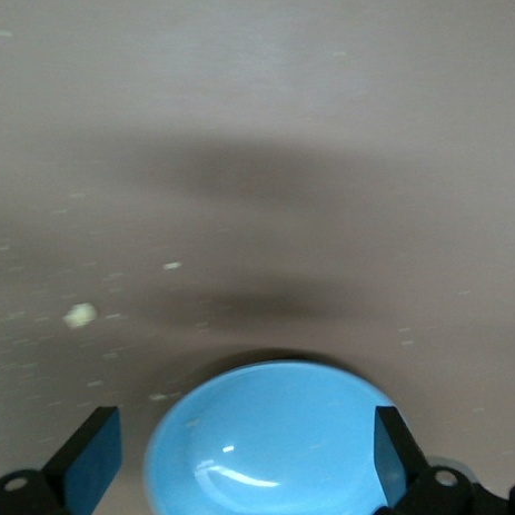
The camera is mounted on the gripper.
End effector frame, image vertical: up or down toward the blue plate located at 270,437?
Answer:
Down.
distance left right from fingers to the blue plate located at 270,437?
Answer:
0.6 cm to the right.
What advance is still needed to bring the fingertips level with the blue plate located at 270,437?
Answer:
16.4 cm.
